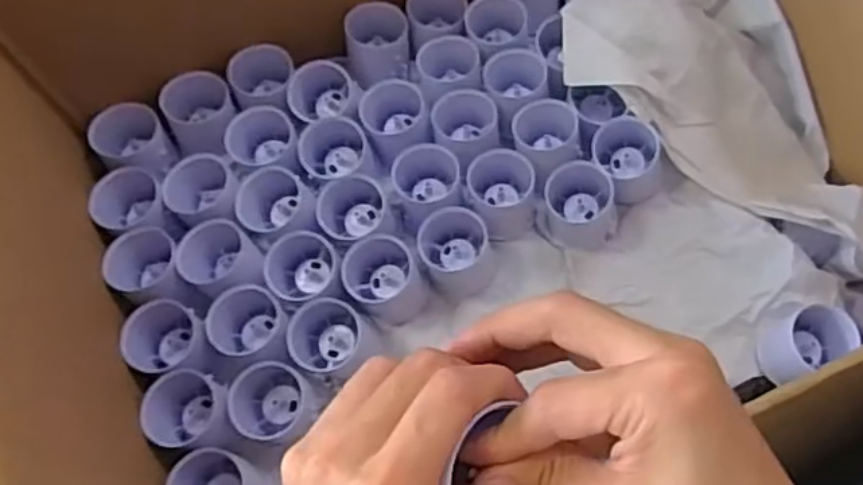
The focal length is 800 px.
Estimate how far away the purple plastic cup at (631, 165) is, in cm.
64.3
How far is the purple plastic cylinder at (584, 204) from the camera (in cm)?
63.8
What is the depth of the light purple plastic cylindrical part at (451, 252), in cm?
62.7
